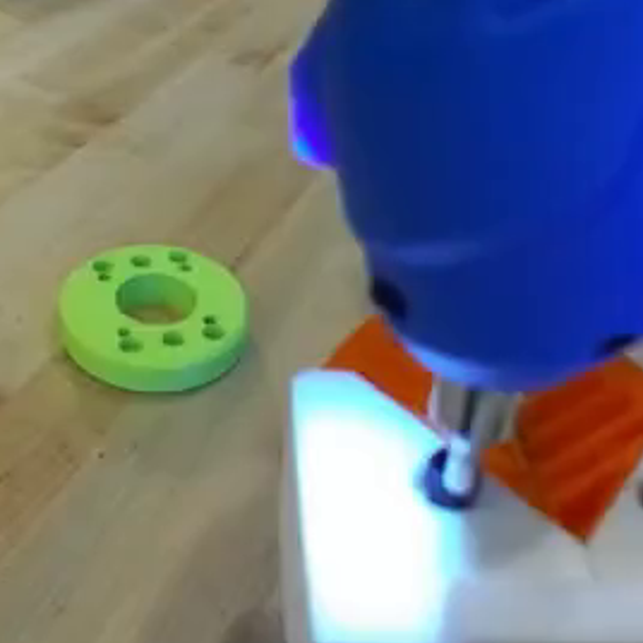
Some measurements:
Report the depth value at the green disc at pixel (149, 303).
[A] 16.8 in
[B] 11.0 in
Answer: [A]
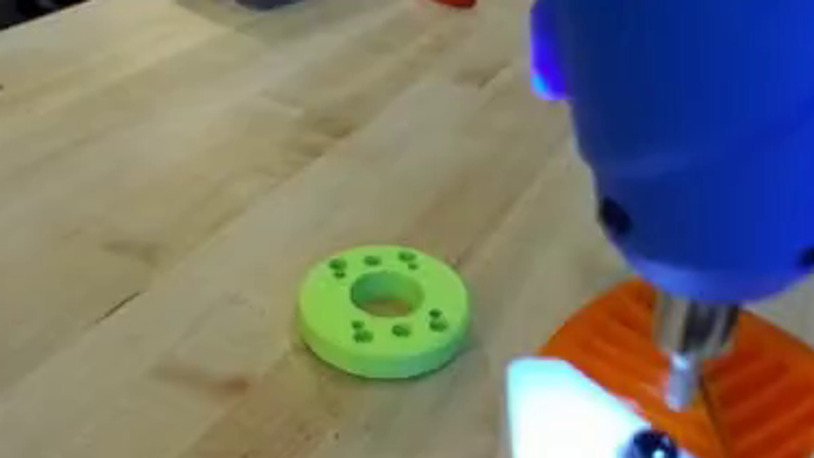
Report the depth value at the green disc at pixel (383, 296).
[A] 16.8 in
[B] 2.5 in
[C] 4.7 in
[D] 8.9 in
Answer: [A]
